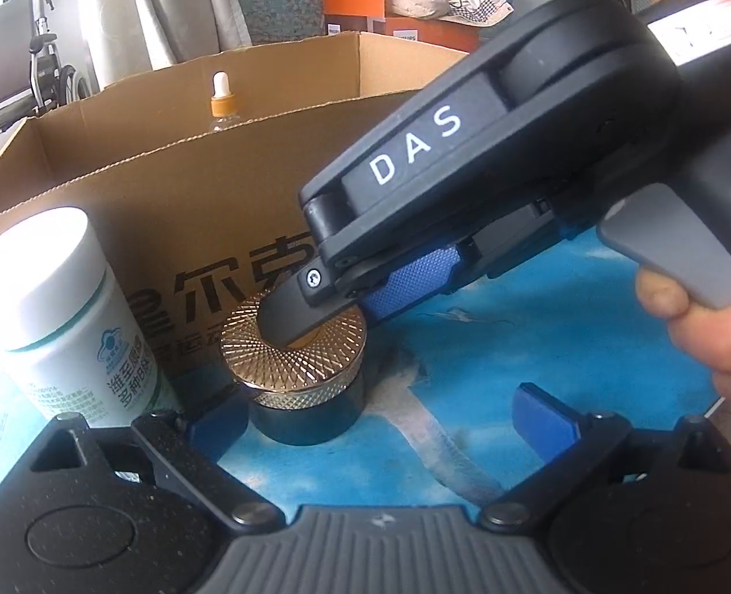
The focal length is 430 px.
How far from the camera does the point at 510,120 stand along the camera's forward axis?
6.4cm

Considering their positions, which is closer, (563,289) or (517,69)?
(517,69)

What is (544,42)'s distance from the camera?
59 millimetres

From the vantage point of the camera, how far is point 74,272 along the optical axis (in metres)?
0.10

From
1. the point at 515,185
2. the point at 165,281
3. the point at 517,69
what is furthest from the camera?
the point at 165,281

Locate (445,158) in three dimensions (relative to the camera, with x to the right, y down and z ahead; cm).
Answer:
(1.4, -2.5, 7.4)

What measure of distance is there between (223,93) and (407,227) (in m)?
0.27

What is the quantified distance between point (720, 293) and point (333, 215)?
0.355 feet

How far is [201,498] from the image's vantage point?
0.212 feet

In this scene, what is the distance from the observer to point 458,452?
0.552 ft

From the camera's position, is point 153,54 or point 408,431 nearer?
point 408,431

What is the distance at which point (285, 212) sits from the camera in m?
0.18

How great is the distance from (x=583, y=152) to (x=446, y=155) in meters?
0.04

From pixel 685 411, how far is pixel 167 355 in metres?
0.26

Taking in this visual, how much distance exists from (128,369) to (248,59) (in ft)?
0.96

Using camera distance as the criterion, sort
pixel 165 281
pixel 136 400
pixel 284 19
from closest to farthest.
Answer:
1. pixel 136 400
2. pixel 165 281
3. pixel 284 19

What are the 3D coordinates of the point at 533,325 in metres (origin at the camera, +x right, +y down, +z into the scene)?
(0.091, 0.016, 0.221)

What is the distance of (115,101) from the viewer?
0.895ft

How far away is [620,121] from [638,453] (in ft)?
0.23

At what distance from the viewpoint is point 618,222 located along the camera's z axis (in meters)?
0.11

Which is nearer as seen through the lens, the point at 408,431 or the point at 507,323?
the point at 408,431

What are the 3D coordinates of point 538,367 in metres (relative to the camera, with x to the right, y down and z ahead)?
(0.086, 0.036, 0.199)

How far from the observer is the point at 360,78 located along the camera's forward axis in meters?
0.37
